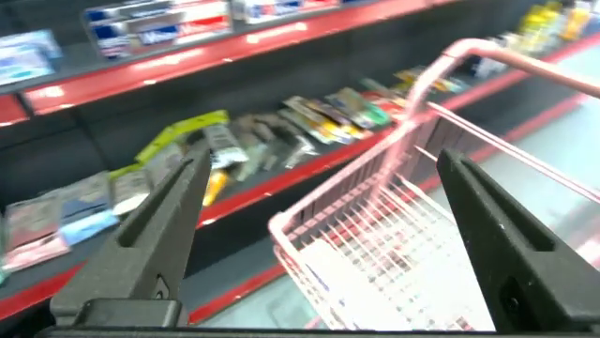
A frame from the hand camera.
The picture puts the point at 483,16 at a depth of 1.388 m.
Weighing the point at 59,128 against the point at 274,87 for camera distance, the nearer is the point at 59,128.
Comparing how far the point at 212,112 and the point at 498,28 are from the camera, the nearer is the point at 212,112.
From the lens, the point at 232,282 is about 1.094 m away.
